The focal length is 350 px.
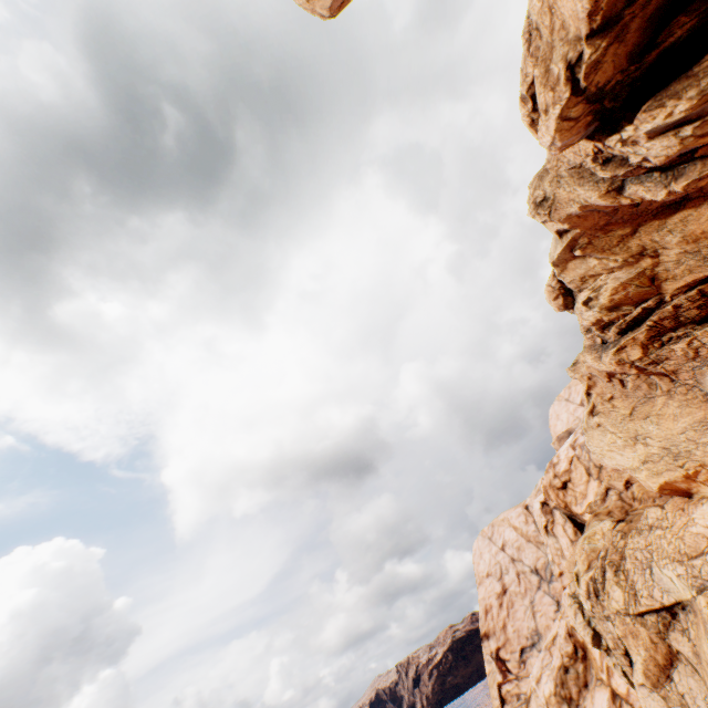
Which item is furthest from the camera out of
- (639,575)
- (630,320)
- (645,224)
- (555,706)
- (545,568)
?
(545,568)

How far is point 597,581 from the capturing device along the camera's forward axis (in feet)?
123

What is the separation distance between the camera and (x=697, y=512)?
32.0 metres

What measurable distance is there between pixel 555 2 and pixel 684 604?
142 ft

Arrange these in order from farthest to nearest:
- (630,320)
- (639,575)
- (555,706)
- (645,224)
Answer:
(555,706) > (639,575) > (630,320) > (645,224)

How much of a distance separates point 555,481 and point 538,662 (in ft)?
87.0

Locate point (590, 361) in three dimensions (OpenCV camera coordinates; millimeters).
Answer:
(23310, 710, 34938)

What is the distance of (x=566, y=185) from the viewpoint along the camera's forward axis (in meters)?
20.6

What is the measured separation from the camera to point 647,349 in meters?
28.0

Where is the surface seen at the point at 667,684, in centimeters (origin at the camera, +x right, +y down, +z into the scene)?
(2654, 2794, 2995)

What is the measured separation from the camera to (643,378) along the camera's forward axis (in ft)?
107

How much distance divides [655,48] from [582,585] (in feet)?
155

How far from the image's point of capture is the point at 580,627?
39312 mm

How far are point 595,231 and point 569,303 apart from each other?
10369 mm

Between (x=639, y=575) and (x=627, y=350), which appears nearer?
(x=627, y=350)

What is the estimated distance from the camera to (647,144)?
13.4 metres

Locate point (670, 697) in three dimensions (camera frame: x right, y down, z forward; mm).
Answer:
(26370, 28579, 29453)

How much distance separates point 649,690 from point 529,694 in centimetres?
4287

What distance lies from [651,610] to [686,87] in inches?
1626

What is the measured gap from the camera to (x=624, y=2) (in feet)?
34.2

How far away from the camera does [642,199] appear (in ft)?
58.6

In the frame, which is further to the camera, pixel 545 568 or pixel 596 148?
pixel 545 568

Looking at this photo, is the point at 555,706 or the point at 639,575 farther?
the point at 555,706
